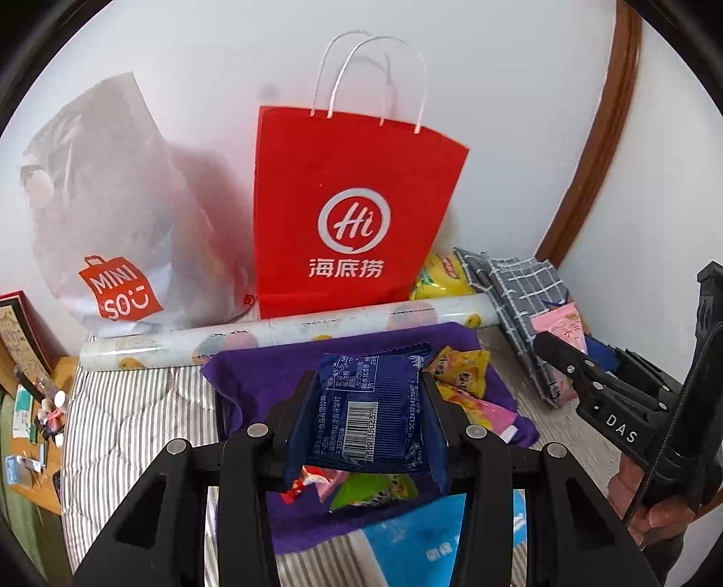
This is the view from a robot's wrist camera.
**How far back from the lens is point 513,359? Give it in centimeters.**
roughly 42.6 centimeters

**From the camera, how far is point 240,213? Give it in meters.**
roughly 0.355 meters

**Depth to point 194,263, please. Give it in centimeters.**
roughly 25.7 centimeters

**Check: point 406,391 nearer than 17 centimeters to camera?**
yes

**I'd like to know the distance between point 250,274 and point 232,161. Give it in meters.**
roughly 0.176 meters

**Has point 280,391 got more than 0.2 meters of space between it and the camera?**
yes

